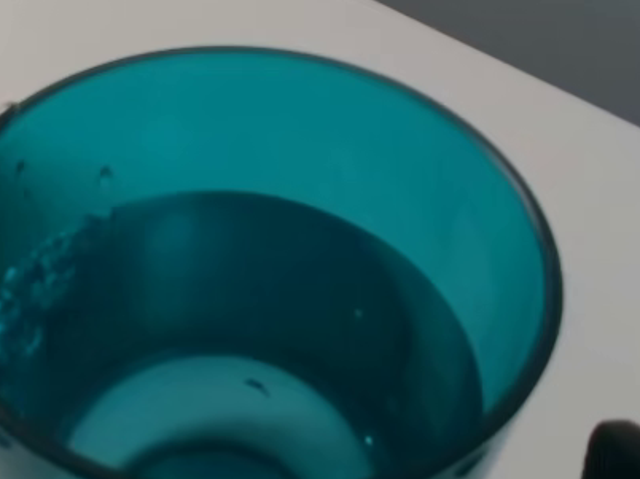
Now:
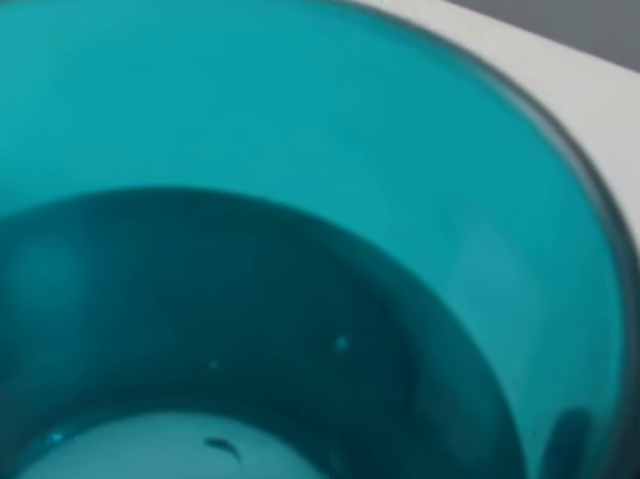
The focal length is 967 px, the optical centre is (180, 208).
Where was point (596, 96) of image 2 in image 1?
[580, 127]
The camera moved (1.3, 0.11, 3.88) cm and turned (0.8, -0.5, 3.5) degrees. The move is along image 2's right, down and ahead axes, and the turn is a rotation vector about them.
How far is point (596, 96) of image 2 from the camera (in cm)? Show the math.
Same point in image 1: (580, 127)
Lens distortion: small
Without the rotation = (580, 127) rotated by (-0.8, 0.5, -3.5) degrees = (584, 116)
Parallax in y = 116 - 96 = 20 px
Pixels from centre = 116 - 208 = -92 px
Depth = (focal length * move down - pixels from centre * move ahead) / parallax = (967 * 0.11 - (-92) * 3.88) / 20 = (106.37 - (-356.96)) / 20 = 463.33 / 20 = 23.2 cm
